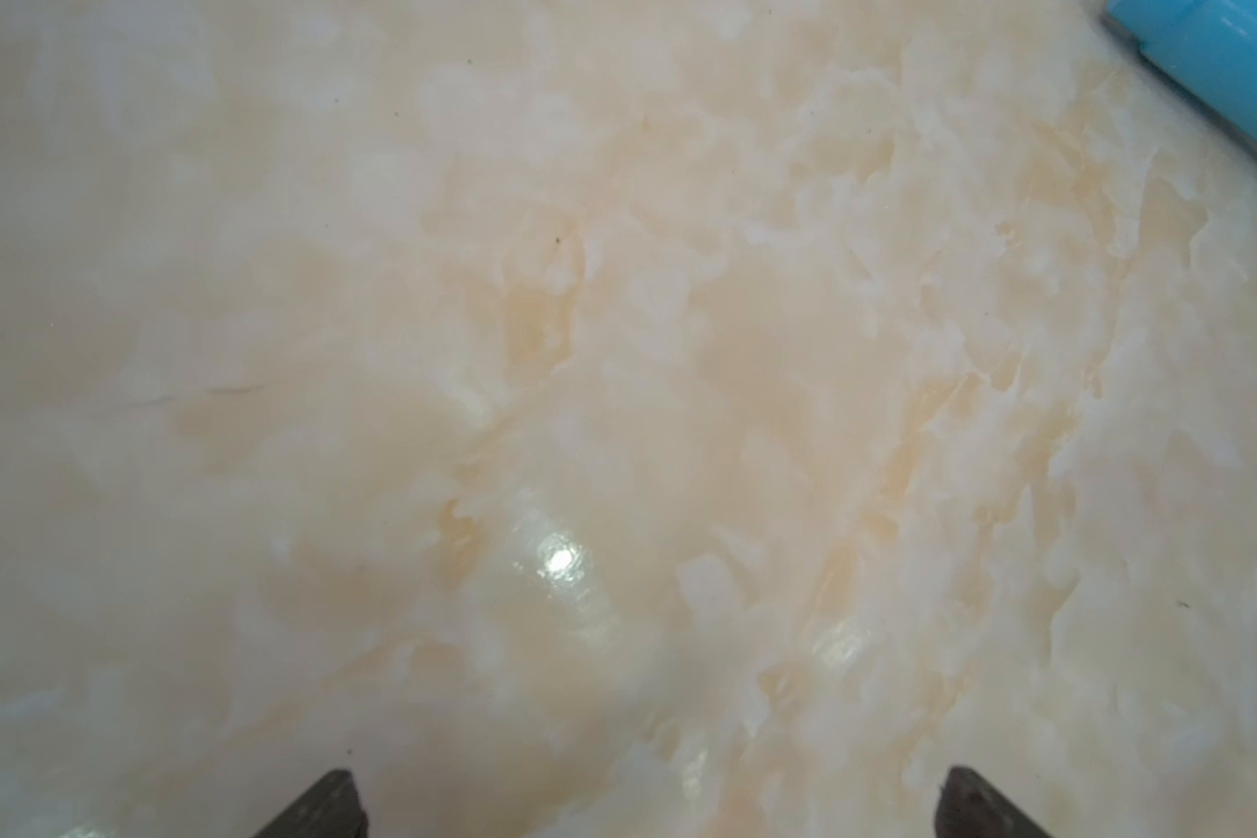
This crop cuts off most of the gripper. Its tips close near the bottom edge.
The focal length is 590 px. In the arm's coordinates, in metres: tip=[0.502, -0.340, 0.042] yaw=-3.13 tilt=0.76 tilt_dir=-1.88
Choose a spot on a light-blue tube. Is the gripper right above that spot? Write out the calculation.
Light-blue tube: pixel (1221, 29)
Spot straight below the gripper: (615, 767)
Error right in the image ≈ 0.202 m
Error up in the image ≈ 0.211 m
Image right, in the arm's axes = (cos(yaw), sin(yaw)) = (cos(-3.13), sin(-3.13)) = (-1.000, -0.012)
Image up, in the arm's axes = (-sin(yaw), cos(yaw)) = (0.012, -1.000)
Move = error right × image right + error up × image up = 0.202 × (-1.000, -0.012) + 0.211 × (0.012, -1.000) = (-0.199, -0.213) m
Target = tip + move = (0.502, -0.340) + (-0.199, -0.213) = (0.303, -0.553) m
Distance to move = √((-0.199)² + (-0.213)²) = 0.291 m
Lined up (within 0.02 m)? 0.291 ≥ 0.02, so no
